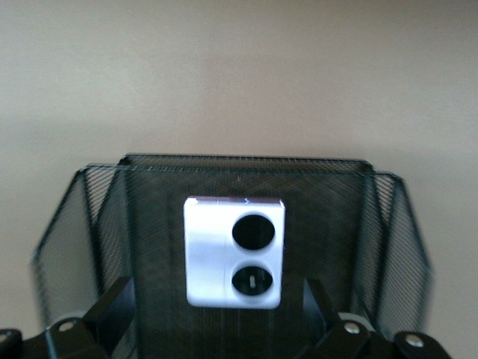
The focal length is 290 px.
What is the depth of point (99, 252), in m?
0.249
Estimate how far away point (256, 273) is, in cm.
22.1
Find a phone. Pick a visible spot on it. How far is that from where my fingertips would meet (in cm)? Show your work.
Where the fingertips would meet: pixel (221, 286), depth ≈ 16.4 cm
Phone: pixel (233, 253), depth ≈ 21.9 cm
Forward = object depth − fingertip depth = 21.9 − 16.4 = 5.5 cm
Right of the fingertips ≈ 0.5 cm
Down from the fingertips ≈ -0.4 cm
Distance = √(forward² + right² + down²) = √(5.5² + 0.5² + (-0.4)²) = 5.5 cm
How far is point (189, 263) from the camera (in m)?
0.223
